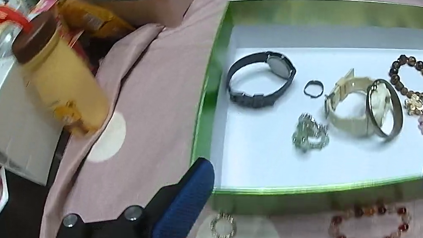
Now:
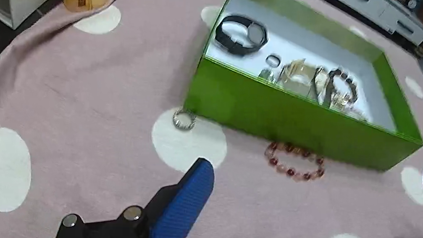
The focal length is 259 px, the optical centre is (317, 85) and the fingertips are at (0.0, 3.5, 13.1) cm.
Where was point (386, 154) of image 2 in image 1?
out of view
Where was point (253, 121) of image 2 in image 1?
[305, 200]
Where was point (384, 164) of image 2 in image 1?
out of view
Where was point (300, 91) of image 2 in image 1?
[355, 132]
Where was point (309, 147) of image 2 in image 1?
[384, 199]
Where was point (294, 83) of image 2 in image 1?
[345, 123]
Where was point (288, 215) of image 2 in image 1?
out of view
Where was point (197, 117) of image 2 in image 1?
[237, 217]
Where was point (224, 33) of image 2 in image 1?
[236, 92]
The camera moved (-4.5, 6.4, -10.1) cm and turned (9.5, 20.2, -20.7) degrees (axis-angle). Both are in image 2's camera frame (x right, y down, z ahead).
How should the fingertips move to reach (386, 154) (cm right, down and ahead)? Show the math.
In image 1: out of view, so can't triangulate
Depth by eye ≈ 30.6 cm
Right of the camera ≈ 8.6 cm
Down from the camera ≈ 8.6 cm
From the fingertips = (right, down, depth) − fingertips = (8.6, 8.6, 30.6) − (0.0, 3.5, 13.1) = (8.6, 5.1, 17.5) cm
Between the fingers? no
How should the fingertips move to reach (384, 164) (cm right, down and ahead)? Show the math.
In image 1: out of view, so can't triangulate
Depth by eye ≈ 32.4 cm
Right of the camera ≈ 9.0 cm
Down from the camera ≈ 10.4 cm
From the fingertips = (right, down, depth) − fingertips = (9.0, 10.4, 32.4) − (0.0, 3.5, 13.1) = (9.0, 6.9, 19.3) cm
Between the fingers? no
